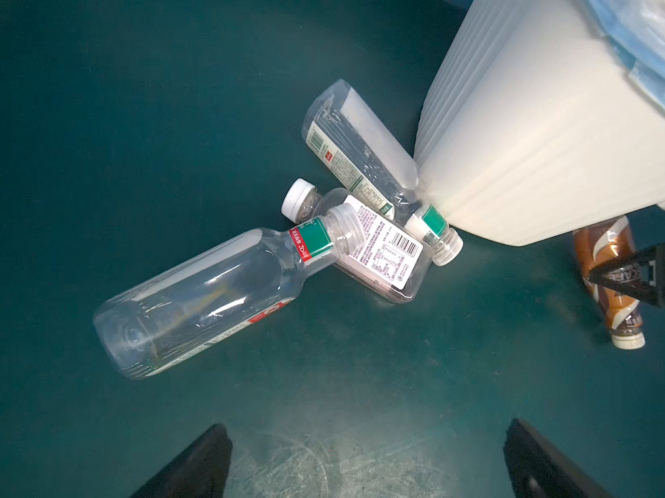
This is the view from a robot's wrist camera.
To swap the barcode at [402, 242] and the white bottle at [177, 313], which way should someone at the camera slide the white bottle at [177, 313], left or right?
Right

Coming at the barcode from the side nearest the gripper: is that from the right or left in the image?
Left

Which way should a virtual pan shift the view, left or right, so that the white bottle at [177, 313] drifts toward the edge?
Right

